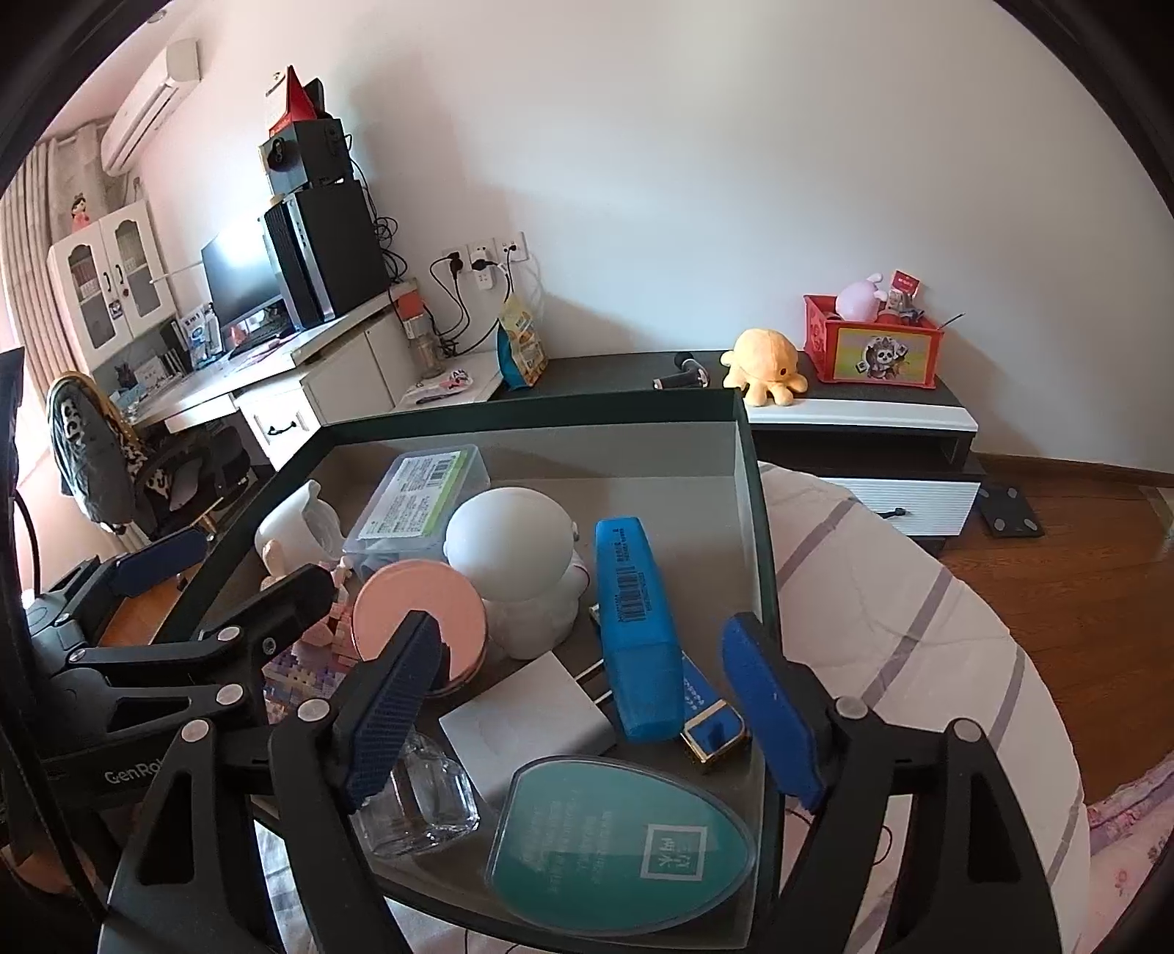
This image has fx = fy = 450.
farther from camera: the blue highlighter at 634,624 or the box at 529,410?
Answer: box
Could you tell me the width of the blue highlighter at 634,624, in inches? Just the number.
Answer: 1.0
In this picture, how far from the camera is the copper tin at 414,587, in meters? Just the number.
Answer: 0.139
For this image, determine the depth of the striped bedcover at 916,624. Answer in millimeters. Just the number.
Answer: 147
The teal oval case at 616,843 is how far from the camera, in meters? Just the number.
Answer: 0.090
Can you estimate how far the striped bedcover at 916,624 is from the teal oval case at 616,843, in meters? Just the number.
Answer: 0.149
